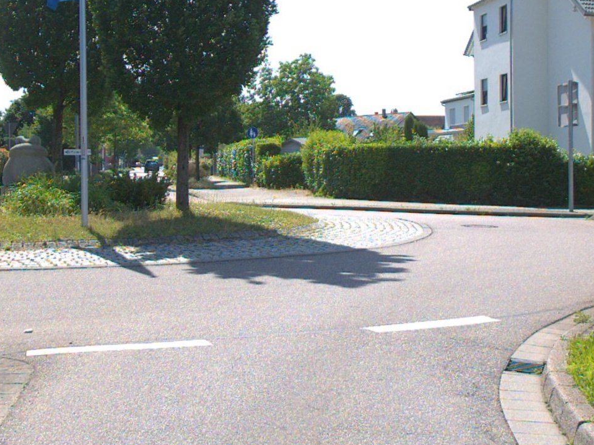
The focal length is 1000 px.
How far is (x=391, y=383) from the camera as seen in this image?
7245 millimetres

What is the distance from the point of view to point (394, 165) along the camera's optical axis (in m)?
36.5

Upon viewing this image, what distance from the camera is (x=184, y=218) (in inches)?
727

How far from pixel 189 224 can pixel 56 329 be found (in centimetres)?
869

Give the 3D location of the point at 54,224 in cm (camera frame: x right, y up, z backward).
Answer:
(-424, -5, -1732)

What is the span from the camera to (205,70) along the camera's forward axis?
17.9m

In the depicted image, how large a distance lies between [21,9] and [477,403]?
788 inches

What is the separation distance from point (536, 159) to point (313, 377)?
2818cm

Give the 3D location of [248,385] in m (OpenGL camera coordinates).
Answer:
(-0.34, -1.08, -7.04)

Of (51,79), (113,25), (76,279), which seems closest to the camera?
(76,279)

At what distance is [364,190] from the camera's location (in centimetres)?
3759

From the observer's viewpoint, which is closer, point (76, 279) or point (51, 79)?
point (76, 279)

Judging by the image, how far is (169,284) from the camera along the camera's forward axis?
11893 millimetres

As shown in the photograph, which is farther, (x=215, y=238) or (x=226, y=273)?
(x=215, y=238)

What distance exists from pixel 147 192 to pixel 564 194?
18.2 m

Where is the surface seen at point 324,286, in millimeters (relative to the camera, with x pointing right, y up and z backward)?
(332, -731, -12014)

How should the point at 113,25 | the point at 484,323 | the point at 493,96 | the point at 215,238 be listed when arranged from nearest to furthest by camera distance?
the point at 484,323 → the point at 215,238 → the point at 113,25 → the point at 493,96

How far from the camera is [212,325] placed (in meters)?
9.27

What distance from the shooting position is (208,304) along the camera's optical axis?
1057 centimetres

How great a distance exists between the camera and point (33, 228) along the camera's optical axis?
1675cm

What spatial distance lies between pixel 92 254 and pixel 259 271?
2.99m

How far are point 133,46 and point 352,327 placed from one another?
36.8 feet

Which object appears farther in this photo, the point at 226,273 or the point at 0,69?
the point at 0,69
